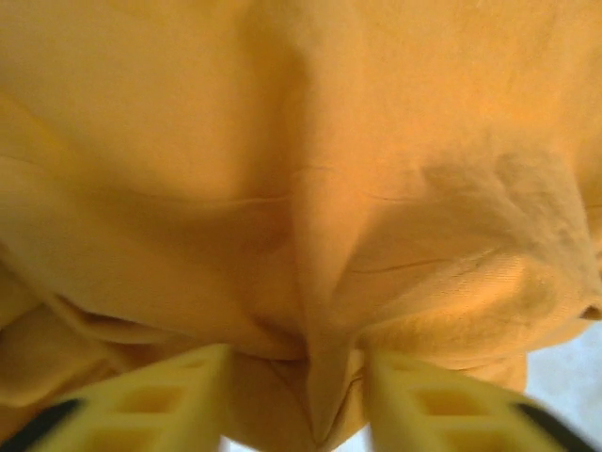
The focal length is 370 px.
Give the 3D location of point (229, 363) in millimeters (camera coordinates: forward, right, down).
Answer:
(91, -16, 33)

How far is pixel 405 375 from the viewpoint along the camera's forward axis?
7.5 cm

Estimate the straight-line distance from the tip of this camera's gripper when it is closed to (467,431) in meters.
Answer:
0.044

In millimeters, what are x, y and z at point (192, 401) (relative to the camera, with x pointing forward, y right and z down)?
(65, -18, 30)

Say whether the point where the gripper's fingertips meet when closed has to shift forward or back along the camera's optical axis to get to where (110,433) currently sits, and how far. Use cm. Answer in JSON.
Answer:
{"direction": "back", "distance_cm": 3.4}

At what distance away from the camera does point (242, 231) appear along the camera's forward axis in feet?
0.338

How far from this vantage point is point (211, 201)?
0.338 feet

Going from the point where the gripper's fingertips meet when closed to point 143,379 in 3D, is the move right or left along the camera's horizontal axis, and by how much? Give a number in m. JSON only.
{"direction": "left", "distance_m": 0.031}

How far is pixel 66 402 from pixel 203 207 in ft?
0.182

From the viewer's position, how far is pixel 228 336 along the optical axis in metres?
0.096

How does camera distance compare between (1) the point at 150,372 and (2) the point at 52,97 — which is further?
(2) the point at 52,97

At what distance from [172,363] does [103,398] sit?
0.016 meters

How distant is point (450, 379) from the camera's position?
7.3 centimetres

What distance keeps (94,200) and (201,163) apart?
0.103 ft

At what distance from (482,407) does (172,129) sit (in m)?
0.097

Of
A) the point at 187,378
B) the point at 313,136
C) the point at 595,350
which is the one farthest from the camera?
the point at 595,350

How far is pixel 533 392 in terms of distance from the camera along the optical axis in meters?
0.218

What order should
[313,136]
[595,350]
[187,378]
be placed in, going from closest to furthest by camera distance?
[187,378] < [313,136] < [595,350]

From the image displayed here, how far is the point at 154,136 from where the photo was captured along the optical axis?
10.2cm

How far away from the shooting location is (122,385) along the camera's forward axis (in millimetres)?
70

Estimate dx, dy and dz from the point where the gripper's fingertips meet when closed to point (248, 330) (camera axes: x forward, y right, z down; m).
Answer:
(0.003, -0.013, -0.008)

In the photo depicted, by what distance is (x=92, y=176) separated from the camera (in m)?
0.102

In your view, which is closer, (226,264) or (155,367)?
(155,367)

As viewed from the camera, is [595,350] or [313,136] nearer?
[313,136]

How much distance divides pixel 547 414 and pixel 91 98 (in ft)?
0.405

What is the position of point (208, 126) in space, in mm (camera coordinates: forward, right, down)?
(102, -24, -28)

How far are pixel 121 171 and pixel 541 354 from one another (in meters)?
0.249
